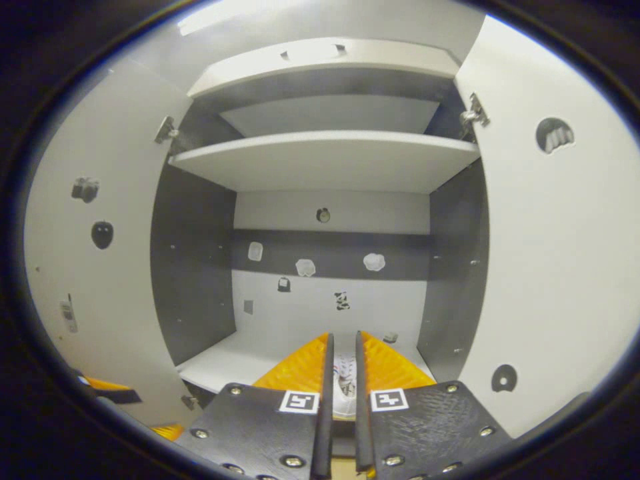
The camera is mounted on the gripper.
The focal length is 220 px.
> i need the depth for the spot at pixel (492, 305)
I need it in centimeters. Number only.
15.7
> Taking depth into account, what's the distance between the spot at pixel (187, 322) and the spot at pixel (311, 315)? I need it in centimeters. Number only.
29.5
> Now find how far the spot at pixel (492, 305) is from the spot at pixel (457, 195). I need it in centimeters. Number only.
22.0
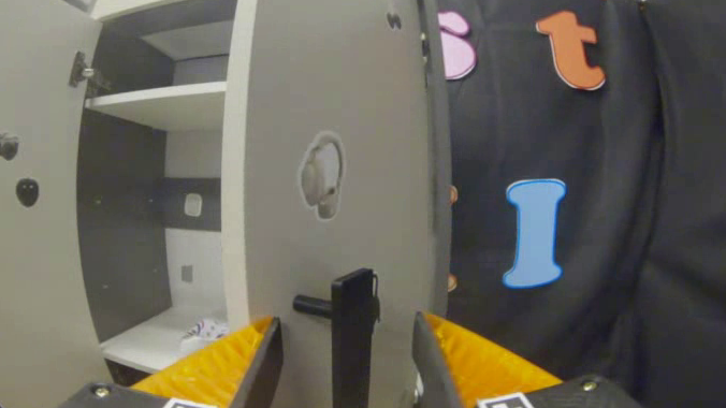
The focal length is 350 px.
> i need the depth for the spot at pixel (337, 248)
I need it in centimeters. Number only.
19.8
> Taking depth into account, what's the distance between the spot at pixel (186, 22) and the spot at pixel (468, 83)? I need it in centimeters. Number only.
66.7
> Now find how far the spot at pixel (337, 248) is from the spot at pixel (114, 135). I need it in centimeters. Number only.
50.8
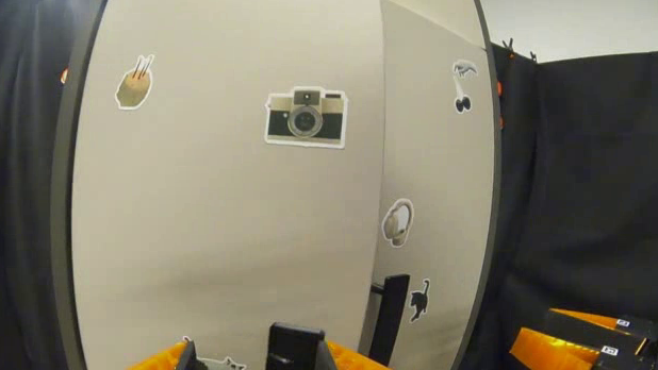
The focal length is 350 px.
> i need the depth for the spot at pixel (13, 226)
I need it in centimeters. Number only.
50.0
> Taking depth into account, what's the distance between the spot at pixel (130, 191) and the spot at pixel (13, 226)? I need it in centimeters. Number only.
66.1
> Now find how far the spot at pixel (218, 125) is from the spot at pixel (216, 156). I need it in centimeters. Number only.
1.9
